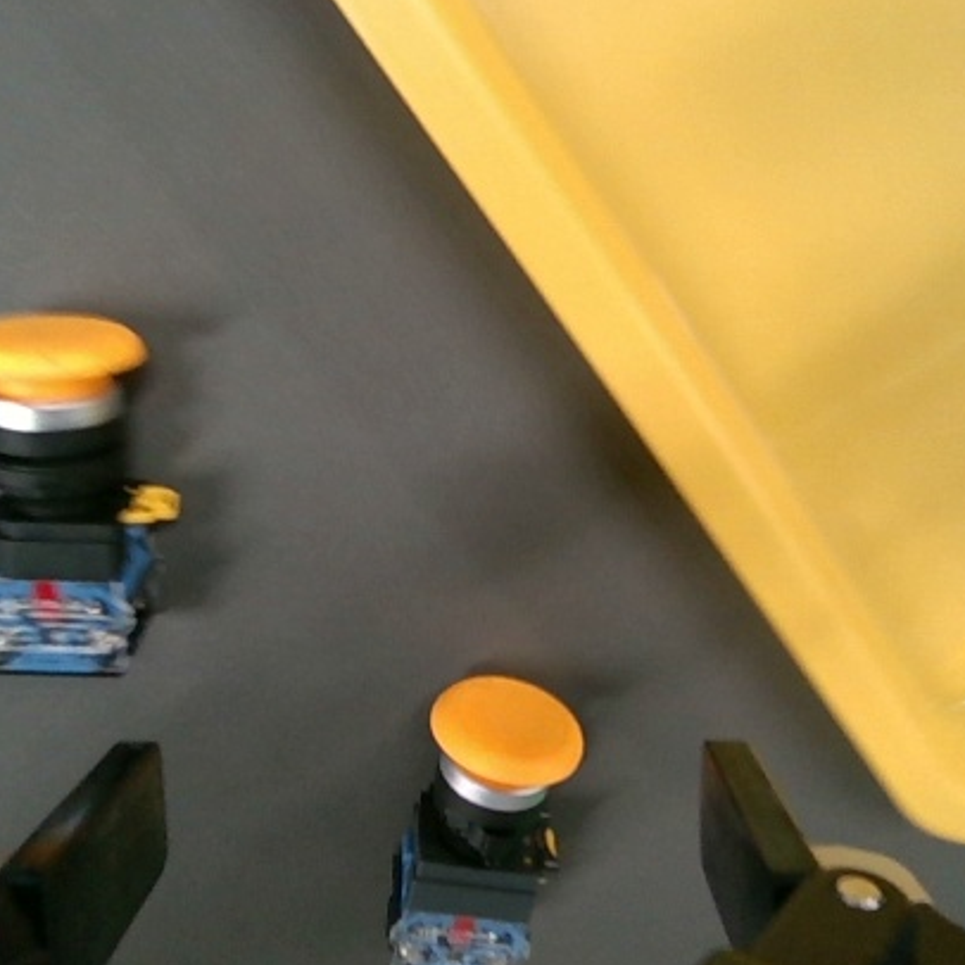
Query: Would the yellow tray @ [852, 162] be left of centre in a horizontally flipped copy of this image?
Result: Yes.
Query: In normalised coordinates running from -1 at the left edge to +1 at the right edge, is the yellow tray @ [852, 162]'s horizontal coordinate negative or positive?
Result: Positive.
